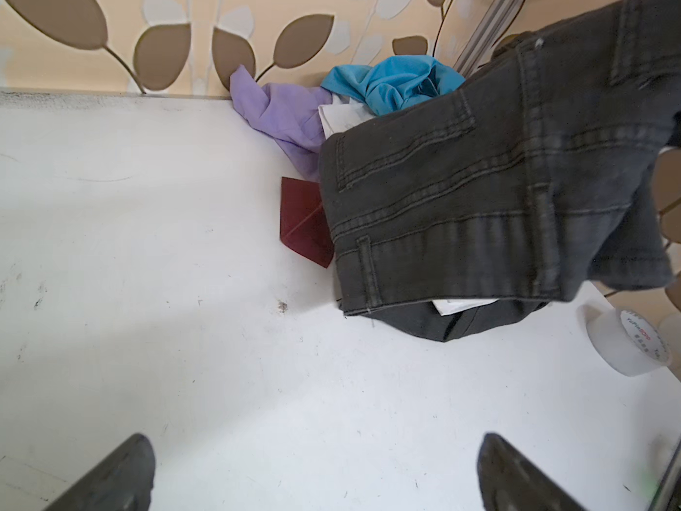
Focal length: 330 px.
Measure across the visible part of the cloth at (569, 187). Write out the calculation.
Physical size ~ 17.5 cm
Edges: (546, 28), (583, 281)
Size in the image = sqrt((583 - 546)**2 + (281 - 28)**2) = 256 px
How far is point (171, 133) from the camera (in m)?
0.439
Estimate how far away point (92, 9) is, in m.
0.383
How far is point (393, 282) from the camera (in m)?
0.310
